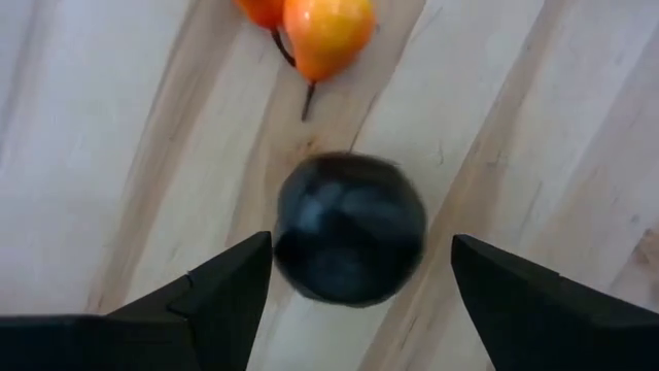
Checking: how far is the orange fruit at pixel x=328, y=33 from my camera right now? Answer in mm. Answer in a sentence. The image puts the orange fruit at pixel x=328, y=33 at a depth of 102 millimeters.
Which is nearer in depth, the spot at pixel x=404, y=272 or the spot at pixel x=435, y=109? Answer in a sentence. Depth-wise, of the spot at pixel x=404, y=272 and the spot at pixel x=435, y=109, the nearer is the spot at pixel x=404, y=272.
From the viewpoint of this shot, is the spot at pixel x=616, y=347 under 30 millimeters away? no
